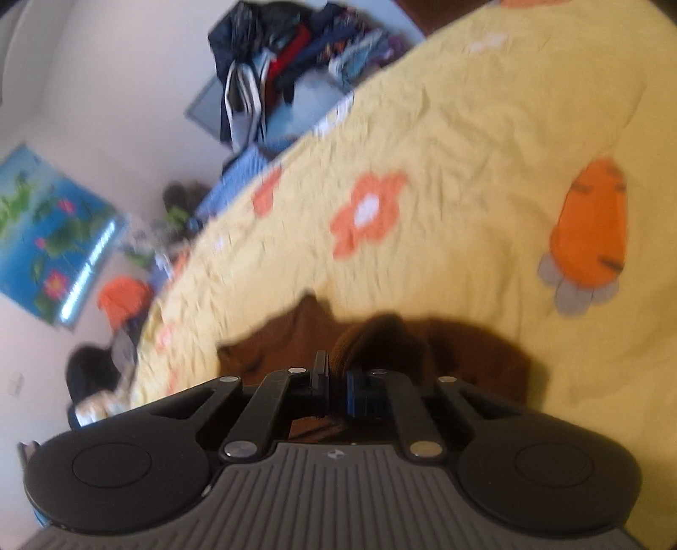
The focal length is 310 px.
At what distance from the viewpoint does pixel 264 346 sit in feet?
0.946

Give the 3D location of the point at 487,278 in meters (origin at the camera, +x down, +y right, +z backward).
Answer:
(-0.003, 0.087, -0.165)

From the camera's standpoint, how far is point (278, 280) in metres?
0.360

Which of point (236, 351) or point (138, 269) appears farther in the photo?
point (138, 269)

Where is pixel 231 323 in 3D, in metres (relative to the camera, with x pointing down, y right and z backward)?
(0.052, -0.137, -0.404)

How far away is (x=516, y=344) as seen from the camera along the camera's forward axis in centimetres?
13.5

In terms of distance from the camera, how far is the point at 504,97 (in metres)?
0.213

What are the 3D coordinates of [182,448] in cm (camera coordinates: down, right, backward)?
(3.3, -3.0, -5.1)

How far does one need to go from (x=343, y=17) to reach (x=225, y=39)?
745 millimetres

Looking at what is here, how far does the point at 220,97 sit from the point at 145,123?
0.790 meters

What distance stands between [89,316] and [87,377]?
1.449 m

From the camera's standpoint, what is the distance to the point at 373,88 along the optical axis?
0.442 meters

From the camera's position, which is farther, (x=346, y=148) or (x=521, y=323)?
(x=346, y=148)

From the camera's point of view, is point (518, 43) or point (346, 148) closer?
point (518, 43)

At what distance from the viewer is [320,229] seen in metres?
0.341

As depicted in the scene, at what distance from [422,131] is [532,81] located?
0.126 m

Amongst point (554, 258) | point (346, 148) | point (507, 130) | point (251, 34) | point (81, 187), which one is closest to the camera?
point (554, 258)

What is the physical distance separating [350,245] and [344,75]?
1.754m

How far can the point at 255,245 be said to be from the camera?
0.470 metres

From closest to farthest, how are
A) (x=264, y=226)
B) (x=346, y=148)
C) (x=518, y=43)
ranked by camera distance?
(x=518, y=43)
(x=346, y=148)
(x=264, y=226)

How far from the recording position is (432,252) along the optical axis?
207 mm

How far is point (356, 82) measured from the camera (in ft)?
5.275

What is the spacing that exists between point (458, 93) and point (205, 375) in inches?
18.26
